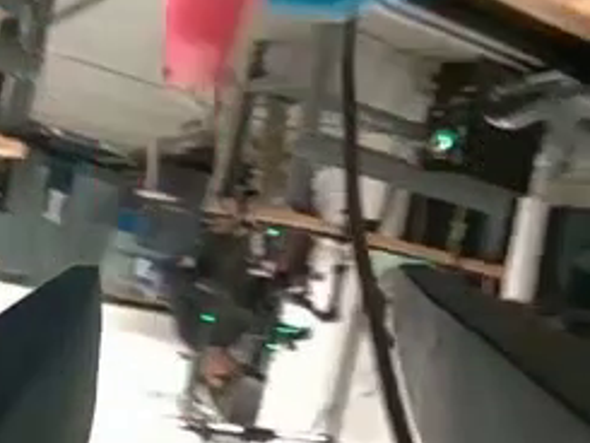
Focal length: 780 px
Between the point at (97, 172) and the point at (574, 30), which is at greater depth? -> the point at (97, 172)
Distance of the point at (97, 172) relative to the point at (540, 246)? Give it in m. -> approx. 3.04 metres
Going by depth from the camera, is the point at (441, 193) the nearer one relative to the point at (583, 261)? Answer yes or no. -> yes
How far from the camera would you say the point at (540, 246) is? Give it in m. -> approx. 5.51 metres
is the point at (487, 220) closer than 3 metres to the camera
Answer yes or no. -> no
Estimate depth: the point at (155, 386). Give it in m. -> approx. 4.21 metres
